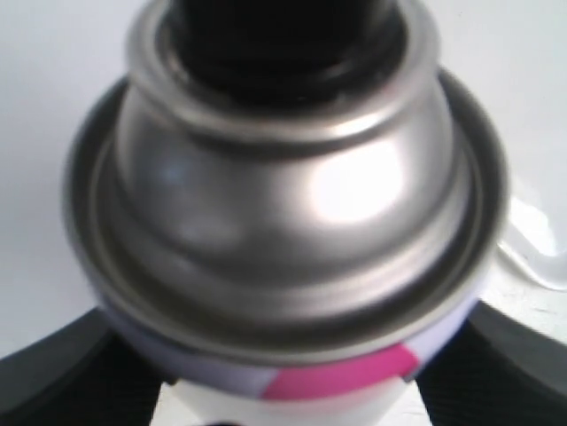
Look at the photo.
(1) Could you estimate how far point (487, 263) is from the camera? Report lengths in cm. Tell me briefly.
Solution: Depth: 24.9 cm.
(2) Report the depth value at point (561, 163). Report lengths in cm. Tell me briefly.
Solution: 26.2 cm or so.
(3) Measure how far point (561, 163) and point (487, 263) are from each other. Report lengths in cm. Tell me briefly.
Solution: Estimated: 7.7 cm.
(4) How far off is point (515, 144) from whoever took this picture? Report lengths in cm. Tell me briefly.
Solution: That's 26.1 cm.
